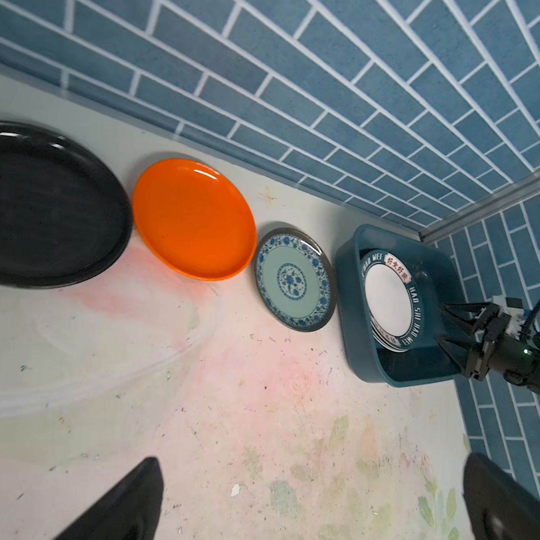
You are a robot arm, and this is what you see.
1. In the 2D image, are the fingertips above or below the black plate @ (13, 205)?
below
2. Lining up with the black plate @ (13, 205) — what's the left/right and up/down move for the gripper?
left by 26.1 centimetres, then up by 3.0 centimetres
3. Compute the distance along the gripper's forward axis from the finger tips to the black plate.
21.7 centimetres
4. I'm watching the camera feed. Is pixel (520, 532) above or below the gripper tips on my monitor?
below
